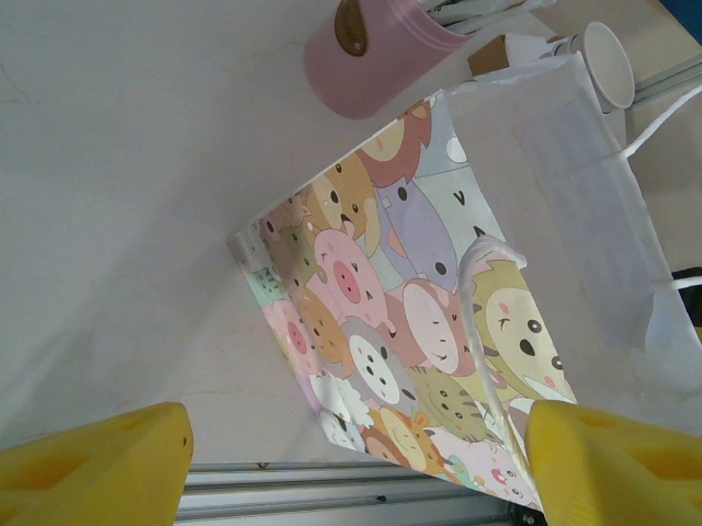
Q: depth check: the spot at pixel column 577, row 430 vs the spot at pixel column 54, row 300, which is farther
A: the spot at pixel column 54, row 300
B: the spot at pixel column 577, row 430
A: A
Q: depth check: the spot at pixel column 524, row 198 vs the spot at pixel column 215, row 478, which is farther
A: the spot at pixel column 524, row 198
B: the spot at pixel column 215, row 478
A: B
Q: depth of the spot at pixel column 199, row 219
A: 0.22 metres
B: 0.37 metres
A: B
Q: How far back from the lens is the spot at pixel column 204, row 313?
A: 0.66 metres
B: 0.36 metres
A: B
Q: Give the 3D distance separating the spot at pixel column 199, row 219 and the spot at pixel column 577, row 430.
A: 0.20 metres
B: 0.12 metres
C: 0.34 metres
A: C
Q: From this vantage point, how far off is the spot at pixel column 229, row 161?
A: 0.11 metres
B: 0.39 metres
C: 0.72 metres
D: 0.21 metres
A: B
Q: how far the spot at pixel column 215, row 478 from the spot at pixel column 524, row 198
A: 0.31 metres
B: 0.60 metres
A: A
